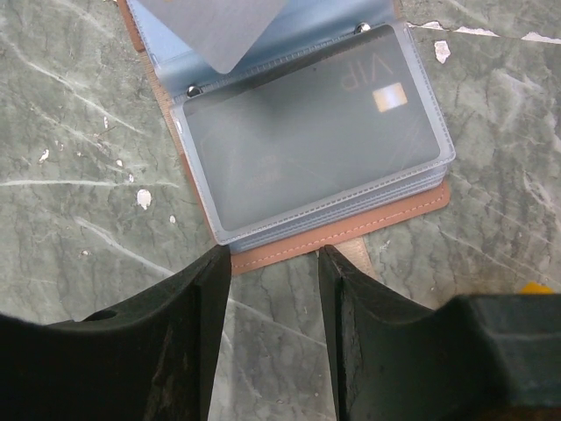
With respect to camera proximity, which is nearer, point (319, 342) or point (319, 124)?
point (319, 124)

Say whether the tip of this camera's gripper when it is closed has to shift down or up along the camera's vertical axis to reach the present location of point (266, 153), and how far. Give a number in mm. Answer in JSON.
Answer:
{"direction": "up", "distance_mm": 38}

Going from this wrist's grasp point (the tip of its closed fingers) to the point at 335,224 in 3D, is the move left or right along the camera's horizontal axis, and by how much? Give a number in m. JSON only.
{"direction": "right", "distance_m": 0.024}

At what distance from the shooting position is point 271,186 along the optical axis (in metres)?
0.13

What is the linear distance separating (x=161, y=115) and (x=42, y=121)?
52 mm

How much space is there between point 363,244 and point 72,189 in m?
0.13

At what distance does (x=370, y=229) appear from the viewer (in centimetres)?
15.1

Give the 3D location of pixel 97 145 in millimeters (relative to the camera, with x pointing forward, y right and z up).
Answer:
(148, -82, 27)

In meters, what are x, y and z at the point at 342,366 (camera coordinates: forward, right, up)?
(0.096, 0.015, -0.044)

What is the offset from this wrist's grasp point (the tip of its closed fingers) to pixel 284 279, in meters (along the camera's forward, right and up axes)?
(0.008, 0.002, -0.016)

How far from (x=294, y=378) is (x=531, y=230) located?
130 millimetres

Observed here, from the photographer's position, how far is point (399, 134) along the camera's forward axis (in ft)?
0.42

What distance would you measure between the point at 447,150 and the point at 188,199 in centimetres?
10.8

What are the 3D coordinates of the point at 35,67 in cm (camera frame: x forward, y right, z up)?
(14.3, -10.6, 5.9)

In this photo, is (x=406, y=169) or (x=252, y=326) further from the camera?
(x=252, y=326)

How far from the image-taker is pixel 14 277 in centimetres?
15.8

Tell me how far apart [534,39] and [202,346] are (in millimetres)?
174

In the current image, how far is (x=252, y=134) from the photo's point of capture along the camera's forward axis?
0.13 m

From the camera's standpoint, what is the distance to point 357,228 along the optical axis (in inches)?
5.92

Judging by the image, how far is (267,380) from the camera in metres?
0.17

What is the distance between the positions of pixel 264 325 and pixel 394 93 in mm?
115

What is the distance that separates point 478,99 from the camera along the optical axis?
14.5 cm

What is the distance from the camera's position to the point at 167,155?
0.15m

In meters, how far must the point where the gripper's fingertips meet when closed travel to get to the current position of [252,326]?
0.04

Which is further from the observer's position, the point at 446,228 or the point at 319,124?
the point at 446,228
